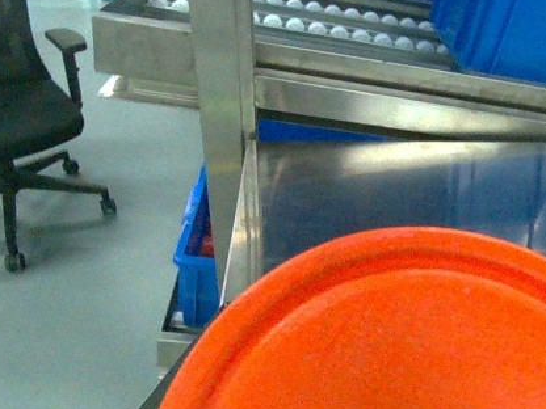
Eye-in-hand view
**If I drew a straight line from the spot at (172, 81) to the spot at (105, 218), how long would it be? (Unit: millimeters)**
1387 millimeters

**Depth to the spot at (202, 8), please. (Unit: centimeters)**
56.3 centimeters

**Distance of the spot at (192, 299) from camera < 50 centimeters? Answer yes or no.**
no

